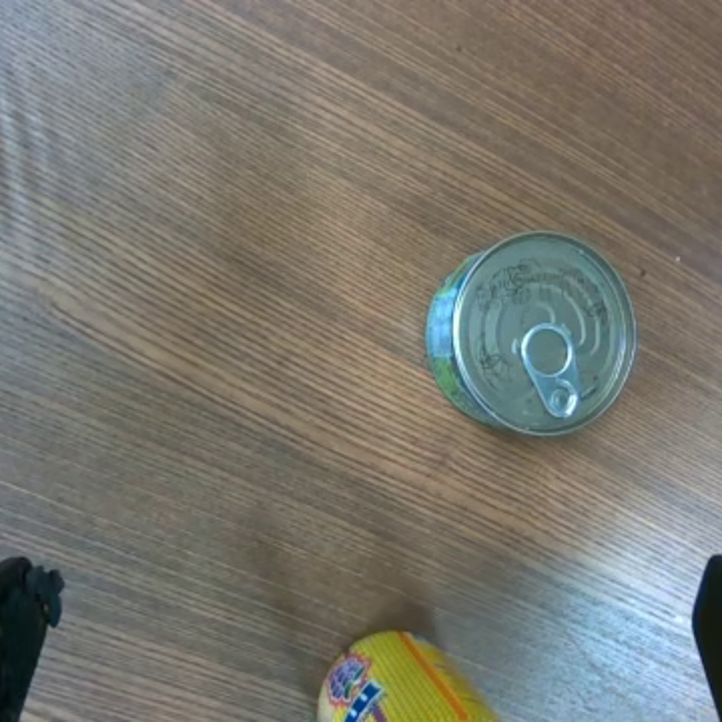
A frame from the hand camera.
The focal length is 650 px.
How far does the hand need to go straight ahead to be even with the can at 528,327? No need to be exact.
153 mm
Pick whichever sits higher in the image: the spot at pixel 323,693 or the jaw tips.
the jaw tips
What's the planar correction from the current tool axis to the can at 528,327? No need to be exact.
59 mm to the right and 23 mm down
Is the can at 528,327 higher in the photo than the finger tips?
yes
